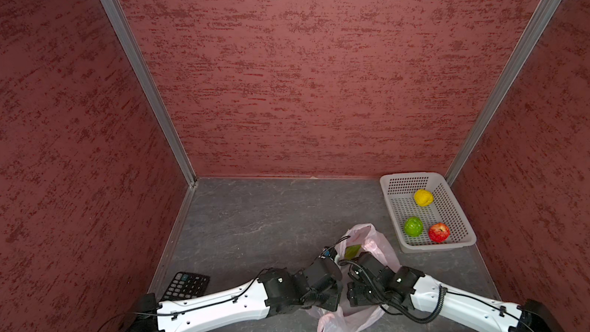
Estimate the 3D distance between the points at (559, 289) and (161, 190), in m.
1.311
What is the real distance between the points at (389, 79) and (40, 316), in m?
1.117
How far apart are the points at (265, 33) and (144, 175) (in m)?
0.614
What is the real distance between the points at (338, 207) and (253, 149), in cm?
43.7
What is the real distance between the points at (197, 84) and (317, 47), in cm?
42.9
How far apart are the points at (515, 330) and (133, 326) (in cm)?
62.9
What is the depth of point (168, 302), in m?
0.442
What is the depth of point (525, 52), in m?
0.838
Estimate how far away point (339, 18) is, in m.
0.772
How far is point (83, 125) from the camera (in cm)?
67.4
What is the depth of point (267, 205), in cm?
114.1
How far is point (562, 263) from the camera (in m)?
0.718
